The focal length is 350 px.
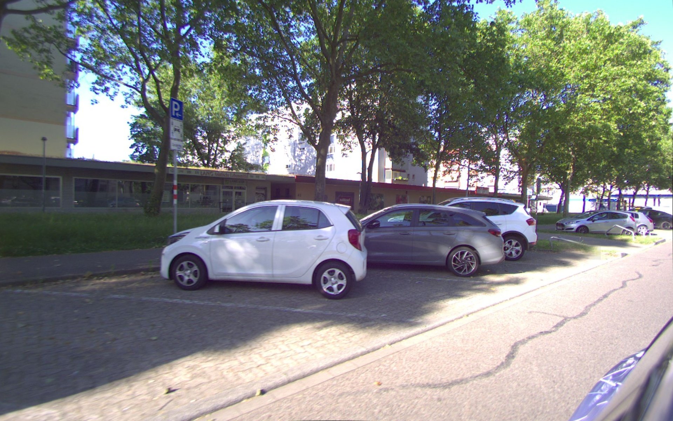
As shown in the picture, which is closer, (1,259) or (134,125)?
(1,259)

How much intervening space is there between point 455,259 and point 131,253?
7352mm

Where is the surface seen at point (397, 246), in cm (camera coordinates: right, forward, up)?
(142, 758, -85)

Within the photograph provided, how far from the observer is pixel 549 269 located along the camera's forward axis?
847 cm

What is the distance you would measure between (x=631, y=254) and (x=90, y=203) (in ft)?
95.1

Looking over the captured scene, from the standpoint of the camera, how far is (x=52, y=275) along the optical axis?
5885 mm

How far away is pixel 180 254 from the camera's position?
5884 millimetres

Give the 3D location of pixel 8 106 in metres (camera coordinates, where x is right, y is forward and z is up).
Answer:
(-20.51, 22.07, 6.08)

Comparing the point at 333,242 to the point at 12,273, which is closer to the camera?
the point at 333,242

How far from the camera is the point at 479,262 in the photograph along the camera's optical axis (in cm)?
737

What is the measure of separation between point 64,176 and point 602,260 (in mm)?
28254

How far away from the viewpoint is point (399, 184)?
43009mm

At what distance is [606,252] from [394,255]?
8.72 metres

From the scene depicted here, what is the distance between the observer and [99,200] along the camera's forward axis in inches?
938

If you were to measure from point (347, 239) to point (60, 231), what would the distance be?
8.81 m

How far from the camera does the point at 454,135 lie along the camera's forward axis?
24.2 meters

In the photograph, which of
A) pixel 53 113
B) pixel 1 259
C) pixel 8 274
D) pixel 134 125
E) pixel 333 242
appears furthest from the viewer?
pixel 134 125

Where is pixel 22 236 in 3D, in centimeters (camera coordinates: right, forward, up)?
(-742, 833, -70)

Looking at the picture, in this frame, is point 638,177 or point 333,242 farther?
point 638,177

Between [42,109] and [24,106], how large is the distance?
3.04ft

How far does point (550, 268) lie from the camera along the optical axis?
8.53 m

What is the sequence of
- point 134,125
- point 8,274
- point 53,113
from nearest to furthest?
1. point 8,274
2. point 53,113
3. point 134,125

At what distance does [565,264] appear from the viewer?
904 cm
